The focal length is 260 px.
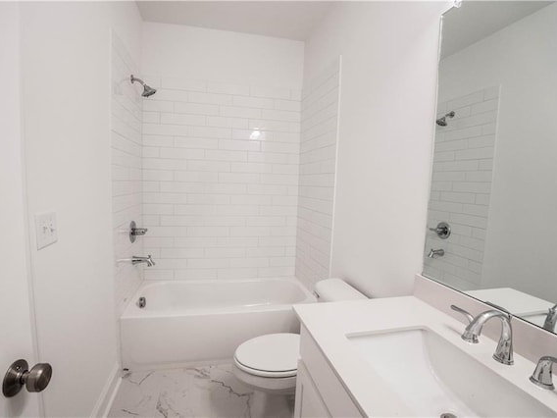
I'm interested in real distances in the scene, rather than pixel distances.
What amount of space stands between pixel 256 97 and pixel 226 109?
0.30m

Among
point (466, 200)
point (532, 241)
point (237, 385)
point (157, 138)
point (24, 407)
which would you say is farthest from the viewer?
point (157, 138)

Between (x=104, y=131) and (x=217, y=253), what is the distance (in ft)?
4.57

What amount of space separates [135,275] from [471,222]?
2237 millimetres

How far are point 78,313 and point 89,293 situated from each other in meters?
0.13

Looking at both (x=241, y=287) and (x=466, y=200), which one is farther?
(x=241, y=287)

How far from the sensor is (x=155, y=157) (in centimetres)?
225

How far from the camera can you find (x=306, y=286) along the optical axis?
7.76 feet

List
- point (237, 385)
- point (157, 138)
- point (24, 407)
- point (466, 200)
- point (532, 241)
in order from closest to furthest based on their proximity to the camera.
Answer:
point (24, 407) < point (532, 241) < point (466, 200) < point (237, 385) < point (157, 138)

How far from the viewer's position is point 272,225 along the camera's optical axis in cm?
255

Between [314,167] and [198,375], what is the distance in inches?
70.3

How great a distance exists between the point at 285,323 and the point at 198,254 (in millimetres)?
1006

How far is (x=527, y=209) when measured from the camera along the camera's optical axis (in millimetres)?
843

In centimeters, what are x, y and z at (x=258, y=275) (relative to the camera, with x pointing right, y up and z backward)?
(-20, -65, -258)

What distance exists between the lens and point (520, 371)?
730mm

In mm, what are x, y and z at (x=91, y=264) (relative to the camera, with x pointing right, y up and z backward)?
(-954, -282, -1298)

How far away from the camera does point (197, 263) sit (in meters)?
2.43

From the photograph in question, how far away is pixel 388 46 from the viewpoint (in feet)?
4.56

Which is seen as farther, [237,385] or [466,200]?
[237,385]

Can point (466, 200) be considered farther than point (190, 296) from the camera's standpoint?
No

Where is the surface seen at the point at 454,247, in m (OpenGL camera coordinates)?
(0.68, -0.15, -1.07)

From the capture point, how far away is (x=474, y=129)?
99 centimetres

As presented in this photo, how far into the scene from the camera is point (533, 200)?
0.82 meters
